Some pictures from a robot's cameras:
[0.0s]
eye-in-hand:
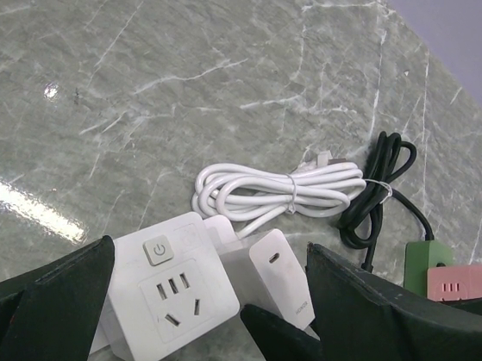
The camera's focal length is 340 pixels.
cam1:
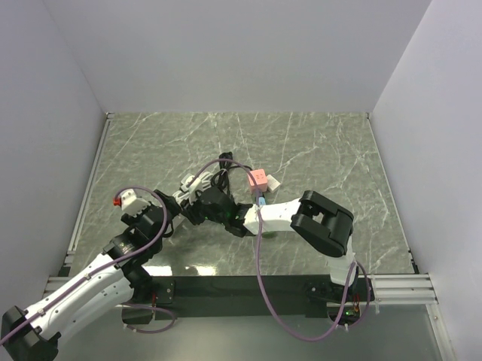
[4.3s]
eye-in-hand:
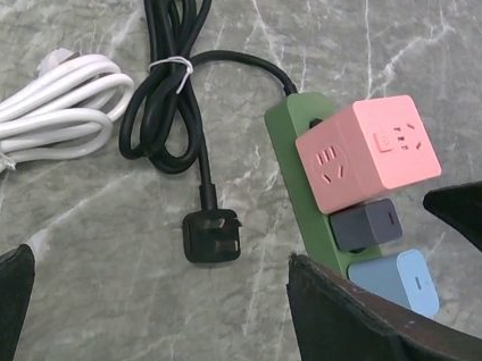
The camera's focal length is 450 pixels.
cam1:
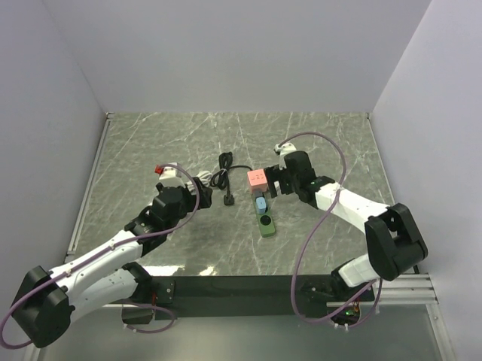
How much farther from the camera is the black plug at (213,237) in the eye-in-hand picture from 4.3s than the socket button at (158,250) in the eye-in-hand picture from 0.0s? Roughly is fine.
125 mm
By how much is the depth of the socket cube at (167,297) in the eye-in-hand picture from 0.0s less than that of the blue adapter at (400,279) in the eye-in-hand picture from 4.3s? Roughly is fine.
117 mm
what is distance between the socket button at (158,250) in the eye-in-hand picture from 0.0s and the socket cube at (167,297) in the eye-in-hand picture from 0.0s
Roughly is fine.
23 mm
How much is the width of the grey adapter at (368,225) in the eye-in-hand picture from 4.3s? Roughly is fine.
28 mm
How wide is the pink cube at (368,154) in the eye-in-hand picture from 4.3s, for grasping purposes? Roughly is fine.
57 mm
